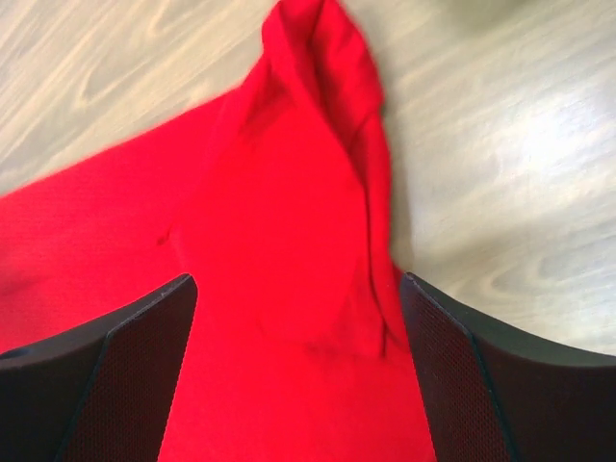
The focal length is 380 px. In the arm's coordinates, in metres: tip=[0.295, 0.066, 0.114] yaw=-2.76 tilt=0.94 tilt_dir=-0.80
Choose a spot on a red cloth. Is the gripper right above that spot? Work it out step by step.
Red cloth: pixel (255, 194)
Going straight down, the gripper lands at: (371, 260)
Error right in the picture ~ -0.088 m
Error up in the picture ~ 0.045 m
Picture right, in the arm's axes = (cos(yaw), sin(yaw)) = (cos(-2.76), sin(-2.76)) = (-0.928, -0.372)
Picture up, in the arm's axes = (-sin(yaw), cos(yaw)) = (0.372, -0.928)
Move = error right * picture right + error up * picture up = -0.088 * (-0.928, -0.372) + 0.045 * (0.372, -0.928) = (0.098, -0.009) m
Target = tip + move = (0.295, 0.066) + (0.098, -0.009) = (0.393, 0.057) m
Length of the move = sqrt(0.098**2 + (-0.009)**2) = 0.098 m
Lined up (within 0.02 m)? 0.098 >= 0.02, so no
